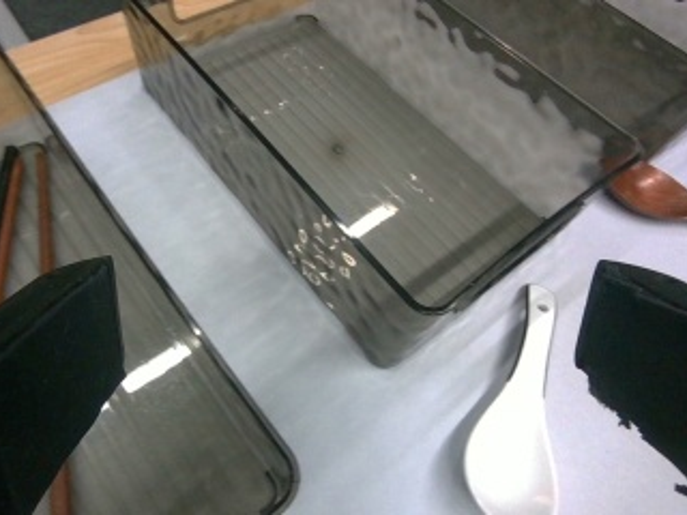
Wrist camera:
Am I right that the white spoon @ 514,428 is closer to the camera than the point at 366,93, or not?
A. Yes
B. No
A. Yes
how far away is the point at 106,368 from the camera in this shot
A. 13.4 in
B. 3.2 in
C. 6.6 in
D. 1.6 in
B. 3.2 in
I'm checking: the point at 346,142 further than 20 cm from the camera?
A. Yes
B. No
A. Yes
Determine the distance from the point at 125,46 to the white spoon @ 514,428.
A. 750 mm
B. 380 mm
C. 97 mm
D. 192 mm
B. 380 mm
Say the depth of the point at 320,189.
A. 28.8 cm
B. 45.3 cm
A. 28.8 cm
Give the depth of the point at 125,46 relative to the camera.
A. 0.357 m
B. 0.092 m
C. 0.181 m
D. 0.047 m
A. 0.357 m
